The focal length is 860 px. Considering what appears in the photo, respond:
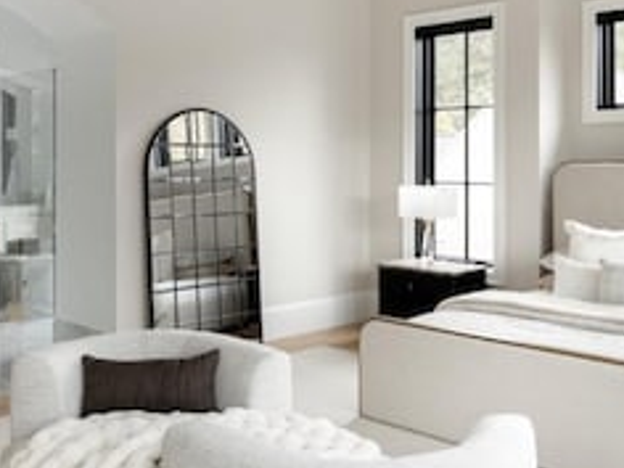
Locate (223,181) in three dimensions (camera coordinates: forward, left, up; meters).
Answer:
(5.97, 0.59, 0.38)

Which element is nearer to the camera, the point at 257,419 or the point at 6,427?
the point at 257,419

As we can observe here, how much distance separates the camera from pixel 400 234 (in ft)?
21.7

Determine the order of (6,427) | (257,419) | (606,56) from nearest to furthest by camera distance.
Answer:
(257,419) → (6,427) → (606,56)

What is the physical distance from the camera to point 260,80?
6.14 metres

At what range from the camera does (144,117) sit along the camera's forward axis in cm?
560

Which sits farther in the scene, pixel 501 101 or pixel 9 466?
pixel 501 101

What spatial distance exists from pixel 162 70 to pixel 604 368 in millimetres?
3562

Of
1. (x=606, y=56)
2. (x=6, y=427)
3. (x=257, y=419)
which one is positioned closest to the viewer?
(x=257, y=419)

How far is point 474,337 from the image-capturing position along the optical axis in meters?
3.77

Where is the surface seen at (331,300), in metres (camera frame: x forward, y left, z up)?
(6.67, -0.17, -0.50)

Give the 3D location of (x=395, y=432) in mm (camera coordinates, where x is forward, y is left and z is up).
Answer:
(4055, -402, -916)

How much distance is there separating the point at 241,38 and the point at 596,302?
10.2 ft

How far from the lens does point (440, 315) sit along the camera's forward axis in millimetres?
4350

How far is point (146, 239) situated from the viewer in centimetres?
566

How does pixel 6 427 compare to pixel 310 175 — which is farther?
pixel 310 175

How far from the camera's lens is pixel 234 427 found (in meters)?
2.47

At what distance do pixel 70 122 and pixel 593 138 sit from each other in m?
3.59

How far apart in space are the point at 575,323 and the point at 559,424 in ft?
2.14

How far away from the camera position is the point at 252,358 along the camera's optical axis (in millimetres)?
3064

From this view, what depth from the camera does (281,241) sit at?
6341 millimetres

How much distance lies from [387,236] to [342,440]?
427cm

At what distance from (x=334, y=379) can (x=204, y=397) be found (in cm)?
214
